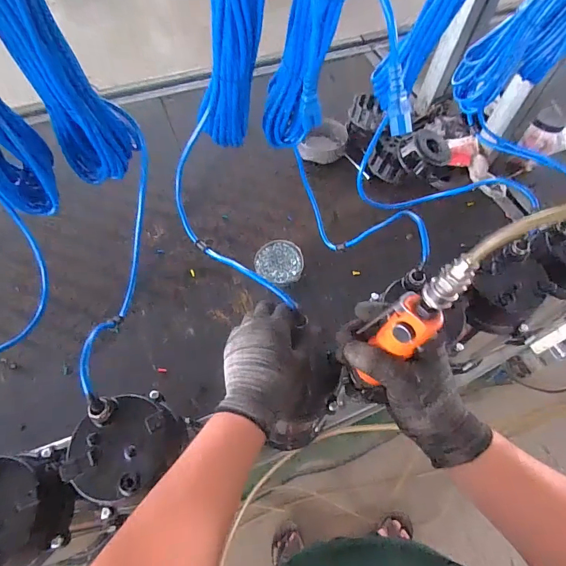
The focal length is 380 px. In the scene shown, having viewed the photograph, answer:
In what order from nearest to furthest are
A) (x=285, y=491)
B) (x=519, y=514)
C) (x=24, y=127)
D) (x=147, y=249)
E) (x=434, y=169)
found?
(x=519, y=514) < (x=24, y=127) < (x=147, y=249) < (x=434, y=169) < (x=285, y=491)

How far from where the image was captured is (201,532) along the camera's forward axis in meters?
0.309

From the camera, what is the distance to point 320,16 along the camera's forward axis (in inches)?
16.70

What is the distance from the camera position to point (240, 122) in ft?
1.769

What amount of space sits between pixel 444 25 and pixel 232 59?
11.58 inches

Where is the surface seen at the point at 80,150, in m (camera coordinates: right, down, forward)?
(-0.258, -0.169, 0.484)

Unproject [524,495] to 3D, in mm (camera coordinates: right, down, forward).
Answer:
(216, 190, 340)

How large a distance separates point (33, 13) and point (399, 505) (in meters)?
1.534

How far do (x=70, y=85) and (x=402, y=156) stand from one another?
0.747 metres

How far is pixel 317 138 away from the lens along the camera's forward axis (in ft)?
3.426

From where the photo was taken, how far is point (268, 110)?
22.34 inches

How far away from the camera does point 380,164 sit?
0.958m

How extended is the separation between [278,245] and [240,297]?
0.145m

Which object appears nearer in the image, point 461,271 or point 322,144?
point 461,271

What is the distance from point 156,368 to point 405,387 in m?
0.519

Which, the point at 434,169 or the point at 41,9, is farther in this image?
the point at 434,169

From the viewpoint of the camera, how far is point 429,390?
0.349 metres

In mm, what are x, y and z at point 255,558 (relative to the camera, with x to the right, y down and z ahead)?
(-86, 871, 1201)

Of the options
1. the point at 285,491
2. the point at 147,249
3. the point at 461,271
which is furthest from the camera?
the point at 285,491

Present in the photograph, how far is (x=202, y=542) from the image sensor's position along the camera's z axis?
0.307 meters

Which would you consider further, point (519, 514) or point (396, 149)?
point (396, 149)

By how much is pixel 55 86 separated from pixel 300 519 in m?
1.382

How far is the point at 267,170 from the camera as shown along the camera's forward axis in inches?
38.18
